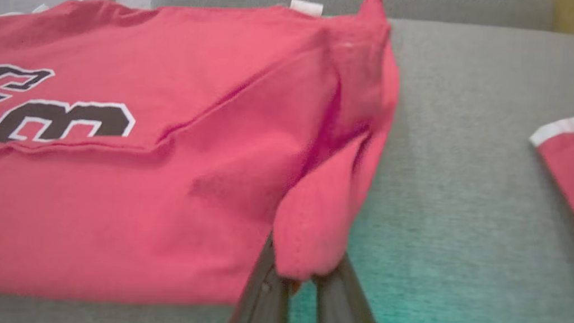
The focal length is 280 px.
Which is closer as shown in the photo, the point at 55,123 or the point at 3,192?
the point at 3,192

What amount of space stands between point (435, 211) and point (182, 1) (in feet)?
1.302

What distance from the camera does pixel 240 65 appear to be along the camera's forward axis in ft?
0.590

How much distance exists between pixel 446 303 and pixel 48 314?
0.487ft

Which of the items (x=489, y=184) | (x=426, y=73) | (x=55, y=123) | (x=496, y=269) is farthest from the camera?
(x=426, y=73)

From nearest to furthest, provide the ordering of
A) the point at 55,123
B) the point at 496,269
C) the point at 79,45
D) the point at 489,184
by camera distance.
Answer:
the point at 496,269 → the point at 489,184 → the point at 55,123 → the point at 79,45

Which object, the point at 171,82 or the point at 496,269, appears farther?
the point at 171,82

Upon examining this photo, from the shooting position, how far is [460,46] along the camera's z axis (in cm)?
19.7

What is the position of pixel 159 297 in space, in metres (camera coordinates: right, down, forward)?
(-0.045, 0.048, 0.095)

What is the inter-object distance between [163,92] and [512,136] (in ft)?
0.635

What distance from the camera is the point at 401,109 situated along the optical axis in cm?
15.3

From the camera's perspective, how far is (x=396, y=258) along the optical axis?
4.10 inches

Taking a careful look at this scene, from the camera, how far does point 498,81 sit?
16.8 cm

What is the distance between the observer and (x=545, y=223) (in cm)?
11.0

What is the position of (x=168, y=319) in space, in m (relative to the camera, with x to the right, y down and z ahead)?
(-0.043, 0.057, 0.096)

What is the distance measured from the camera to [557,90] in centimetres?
16.4

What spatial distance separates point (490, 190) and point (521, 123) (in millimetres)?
55

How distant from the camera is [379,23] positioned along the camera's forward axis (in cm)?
19.0

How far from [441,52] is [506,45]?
2.37 inches

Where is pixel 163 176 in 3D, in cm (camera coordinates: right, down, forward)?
(-5.4, 0.7, 12.4)

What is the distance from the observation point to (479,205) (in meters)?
0.116

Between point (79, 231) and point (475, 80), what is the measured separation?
224 mm

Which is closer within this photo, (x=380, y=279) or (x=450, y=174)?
(x=380, y=279)
